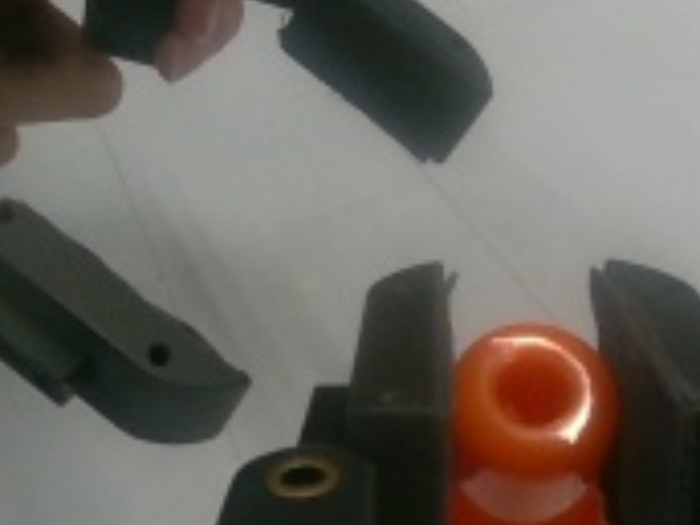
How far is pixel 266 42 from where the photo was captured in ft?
1.25

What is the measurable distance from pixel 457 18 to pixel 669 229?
0.16 meters

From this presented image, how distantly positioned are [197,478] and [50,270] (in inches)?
4.68

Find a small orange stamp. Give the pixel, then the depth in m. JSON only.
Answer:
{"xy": [522, 429], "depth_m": 0.083}

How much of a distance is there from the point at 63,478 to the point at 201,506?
0.127 ft

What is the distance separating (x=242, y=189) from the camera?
1.009 feet

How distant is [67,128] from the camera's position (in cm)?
35.1

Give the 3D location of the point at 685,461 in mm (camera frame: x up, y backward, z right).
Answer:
(-17, -71, 28)

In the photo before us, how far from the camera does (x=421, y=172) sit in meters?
0.30

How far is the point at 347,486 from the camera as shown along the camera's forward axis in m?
0.07

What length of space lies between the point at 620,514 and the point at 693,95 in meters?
0.26

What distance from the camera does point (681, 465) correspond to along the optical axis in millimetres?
71

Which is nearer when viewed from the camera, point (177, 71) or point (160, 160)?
point (177, 71)

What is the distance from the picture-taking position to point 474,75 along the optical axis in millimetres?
160

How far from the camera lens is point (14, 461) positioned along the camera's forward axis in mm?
234

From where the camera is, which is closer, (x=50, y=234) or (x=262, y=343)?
(x=50, y=234)

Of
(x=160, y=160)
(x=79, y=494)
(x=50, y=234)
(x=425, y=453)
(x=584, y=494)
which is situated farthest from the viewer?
(x=160, y=160)

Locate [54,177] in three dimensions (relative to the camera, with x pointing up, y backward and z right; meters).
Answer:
(0.030, -0.328, -0.104)
